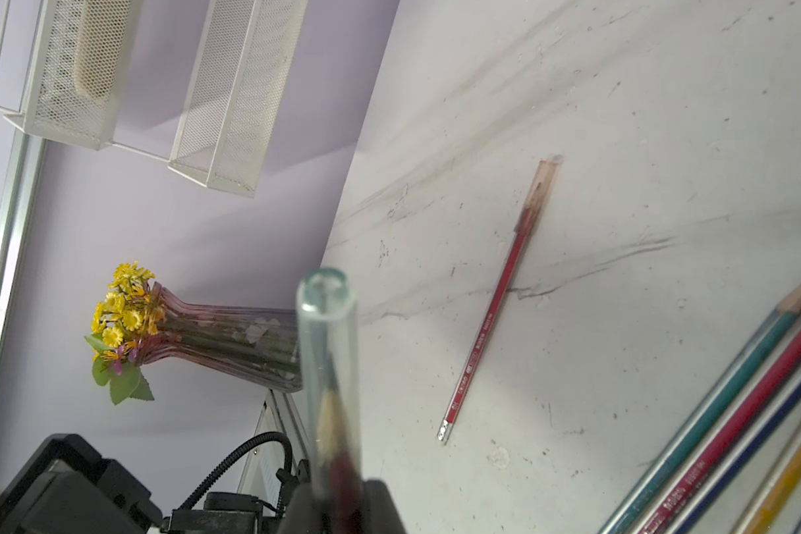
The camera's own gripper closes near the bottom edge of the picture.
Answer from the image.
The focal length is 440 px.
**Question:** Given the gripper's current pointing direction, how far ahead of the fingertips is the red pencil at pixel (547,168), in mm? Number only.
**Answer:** 223

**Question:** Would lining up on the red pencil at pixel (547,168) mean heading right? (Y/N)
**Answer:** Y

